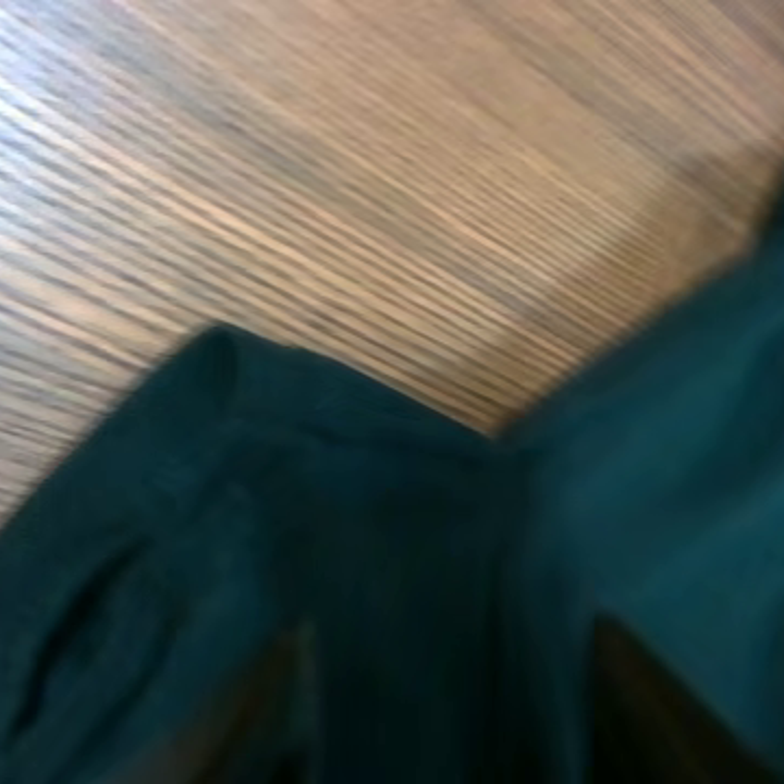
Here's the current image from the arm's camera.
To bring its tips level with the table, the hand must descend 0.07 meters.
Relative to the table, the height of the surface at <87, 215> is 0.00 meters.
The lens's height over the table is 0.15 meters.
